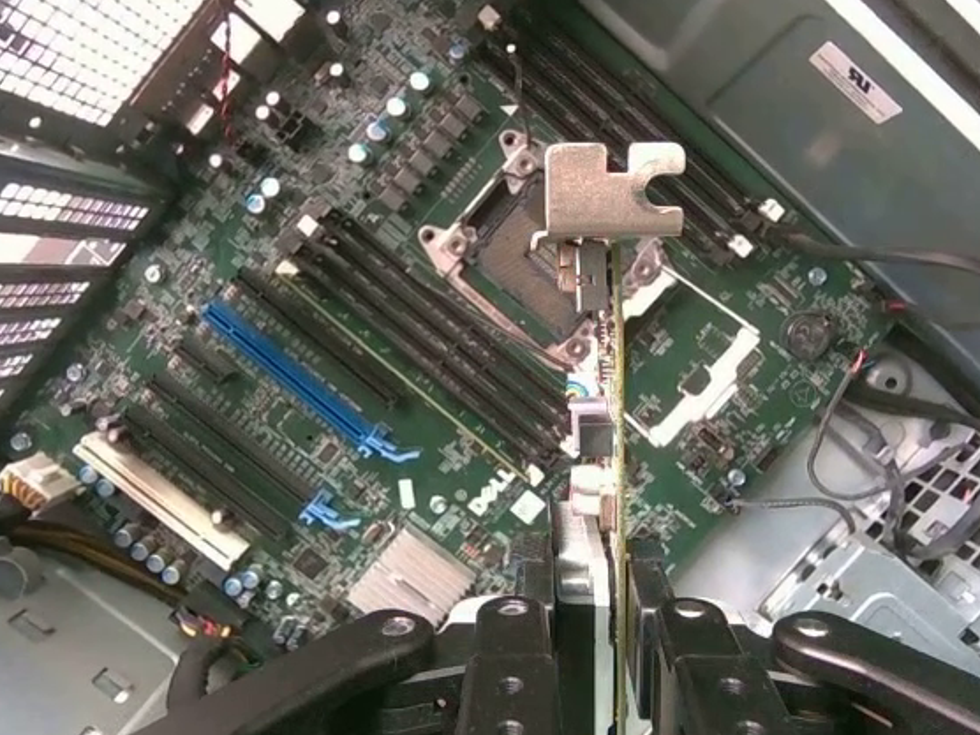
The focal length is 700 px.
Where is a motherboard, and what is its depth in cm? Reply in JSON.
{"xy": [307, 413], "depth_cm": 31.7}
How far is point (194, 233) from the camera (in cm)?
30.8
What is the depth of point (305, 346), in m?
0.312
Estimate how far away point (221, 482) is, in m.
0.315
